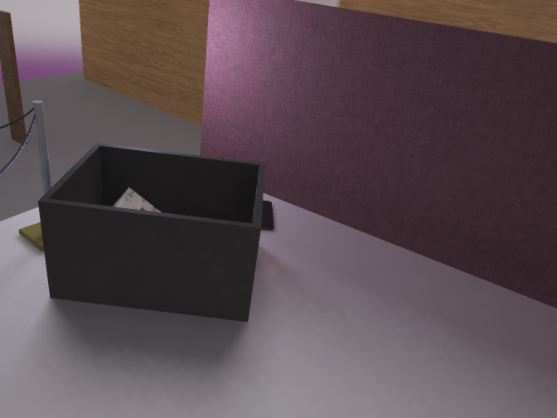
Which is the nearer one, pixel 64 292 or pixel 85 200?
pixel 64 292

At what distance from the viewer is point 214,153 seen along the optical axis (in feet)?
5.66

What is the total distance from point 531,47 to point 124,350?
1113 mm

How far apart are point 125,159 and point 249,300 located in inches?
17.86

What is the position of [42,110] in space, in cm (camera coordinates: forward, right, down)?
(94.4, -49.7, -20.7)

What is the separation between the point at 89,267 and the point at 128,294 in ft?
0.30

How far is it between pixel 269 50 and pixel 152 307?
91.7cm

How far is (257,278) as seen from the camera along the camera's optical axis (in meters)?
1.06

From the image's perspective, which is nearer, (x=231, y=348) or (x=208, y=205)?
(x=231, y=348)

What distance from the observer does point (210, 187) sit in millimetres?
1100

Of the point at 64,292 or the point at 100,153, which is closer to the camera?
the point at 64,292

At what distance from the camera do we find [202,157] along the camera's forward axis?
1.06 meters

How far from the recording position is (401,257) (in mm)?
1224

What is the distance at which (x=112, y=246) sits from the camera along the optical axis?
840mm

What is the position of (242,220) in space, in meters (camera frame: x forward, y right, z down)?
(1.143, -0.090, 0.028)

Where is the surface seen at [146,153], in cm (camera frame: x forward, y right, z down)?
(105.9, -30.8, -12.8)

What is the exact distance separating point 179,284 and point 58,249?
236 mm

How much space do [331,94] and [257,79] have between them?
269 millimetres

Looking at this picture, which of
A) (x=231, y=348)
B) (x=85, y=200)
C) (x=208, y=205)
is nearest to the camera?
(x=231, y=348)

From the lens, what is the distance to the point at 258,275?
41.91 inches

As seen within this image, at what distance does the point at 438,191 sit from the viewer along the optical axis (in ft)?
4.43

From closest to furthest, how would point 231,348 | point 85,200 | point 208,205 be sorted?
point 231,348
point 85,200
point 208,205

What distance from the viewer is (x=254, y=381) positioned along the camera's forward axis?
0.80m
